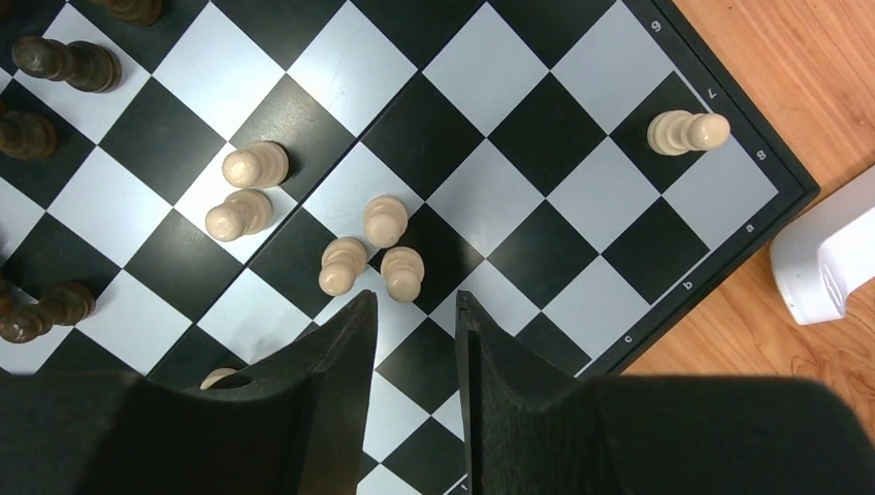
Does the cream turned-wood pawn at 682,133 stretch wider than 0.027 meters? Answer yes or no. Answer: no
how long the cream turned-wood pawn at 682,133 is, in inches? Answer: 1 inch
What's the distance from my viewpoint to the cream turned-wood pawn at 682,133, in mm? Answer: 145 millimeters
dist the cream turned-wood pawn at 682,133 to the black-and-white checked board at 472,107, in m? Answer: 0.07 meters
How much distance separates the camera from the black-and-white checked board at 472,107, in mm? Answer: 155 millimeters
